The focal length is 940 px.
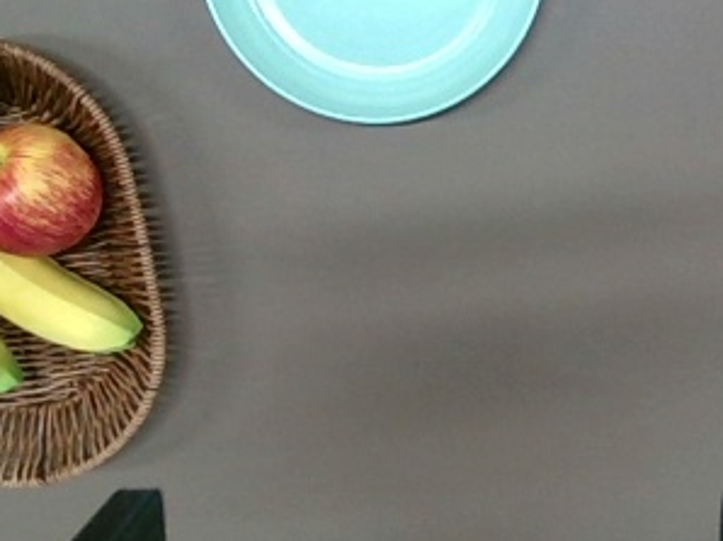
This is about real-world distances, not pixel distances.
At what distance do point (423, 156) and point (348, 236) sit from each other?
69 mm

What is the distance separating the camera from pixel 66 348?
2.076 ft

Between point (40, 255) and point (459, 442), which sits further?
point (459, 442)

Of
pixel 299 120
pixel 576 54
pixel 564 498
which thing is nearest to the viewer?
pixel 576 54

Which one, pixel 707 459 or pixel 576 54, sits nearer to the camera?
pixel 576 54

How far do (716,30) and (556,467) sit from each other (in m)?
0.293

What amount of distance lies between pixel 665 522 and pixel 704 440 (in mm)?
62

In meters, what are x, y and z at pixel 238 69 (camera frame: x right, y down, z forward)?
(-0.073, -0.122, 0.572)

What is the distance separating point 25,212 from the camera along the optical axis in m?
0.544

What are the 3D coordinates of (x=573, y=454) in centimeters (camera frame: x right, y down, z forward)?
(13.7, 11.8, 60.6)

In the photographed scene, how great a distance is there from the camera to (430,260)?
1.921ft

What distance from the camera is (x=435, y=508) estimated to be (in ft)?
2.071

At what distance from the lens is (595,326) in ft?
1.902

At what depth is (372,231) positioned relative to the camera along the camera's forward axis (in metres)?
0.586

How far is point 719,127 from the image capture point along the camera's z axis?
21.00 inches

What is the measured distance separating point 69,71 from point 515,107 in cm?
27.1

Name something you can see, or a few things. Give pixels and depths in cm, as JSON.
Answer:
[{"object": "mint-green plate", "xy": [268, 37], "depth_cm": 55.2}, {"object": "wicker basket", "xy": [112, 399], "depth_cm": 62.4}, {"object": "apple", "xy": [23, 188], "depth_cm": 54.0}]

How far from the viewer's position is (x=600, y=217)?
56.0 cm
